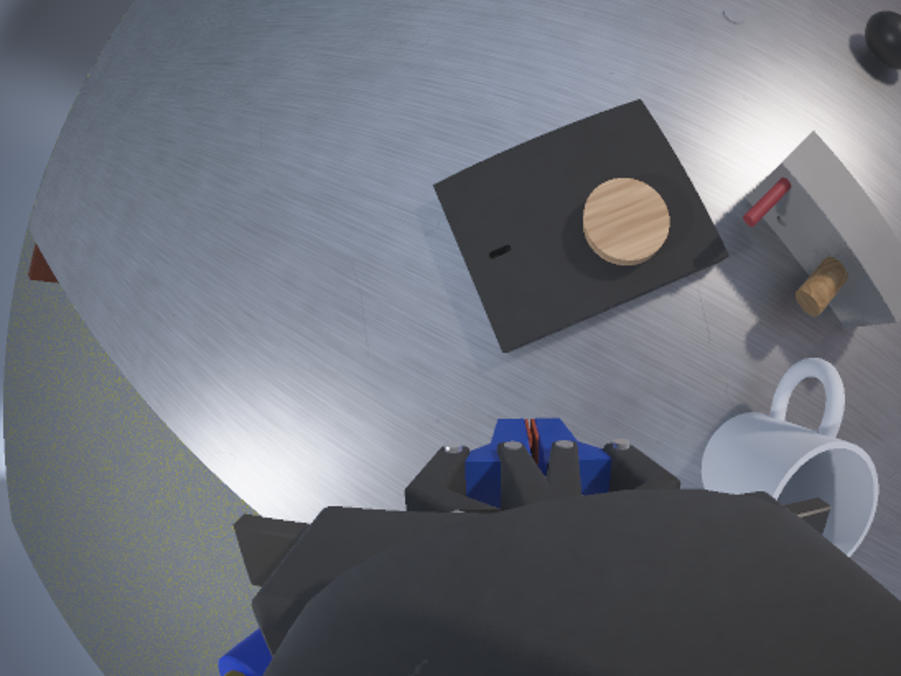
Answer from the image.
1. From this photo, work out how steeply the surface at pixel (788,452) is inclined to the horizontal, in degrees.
90
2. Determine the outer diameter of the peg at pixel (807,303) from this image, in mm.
20
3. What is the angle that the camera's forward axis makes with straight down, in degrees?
17
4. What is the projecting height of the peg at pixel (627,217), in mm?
14
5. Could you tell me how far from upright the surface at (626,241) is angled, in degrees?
90
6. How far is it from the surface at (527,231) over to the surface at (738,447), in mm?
171
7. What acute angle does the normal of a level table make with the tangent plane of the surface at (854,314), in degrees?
0
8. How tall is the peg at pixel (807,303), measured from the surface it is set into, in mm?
33
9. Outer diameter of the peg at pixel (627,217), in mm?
49
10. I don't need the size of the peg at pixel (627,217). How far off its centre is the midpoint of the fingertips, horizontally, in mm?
117
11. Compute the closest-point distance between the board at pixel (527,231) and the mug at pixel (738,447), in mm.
74
